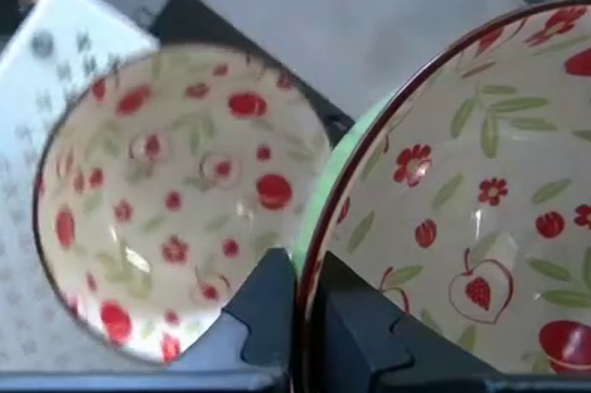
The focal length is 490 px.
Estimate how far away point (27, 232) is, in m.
0.208
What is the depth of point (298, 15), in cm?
135.9
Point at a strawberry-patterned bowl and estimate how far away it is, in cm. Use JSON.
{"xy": [528, 203], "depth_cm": 14.3}
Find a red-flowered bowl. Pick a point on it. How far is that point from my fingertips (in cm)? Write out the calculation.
Where the fingertips would meet: pixel (305, 277), depth ≈ 11.0 cm
Red-flowered bowl: pixel (175, 189), depth ≈ 20.8 cm
Ahead = object depth - fingertip depth = 20.8 - 11.0 = 9.8 cm
Right of the fingertips ≈ -4.7 cm
Down from the fingertips ≈ -2.1 cm
Straight-line distance = √(ahead² + right² + down²) = √(9.8² + (-4.7)² + (-2.1)²) = 11.1 cm
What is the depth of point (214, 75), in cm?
18.7
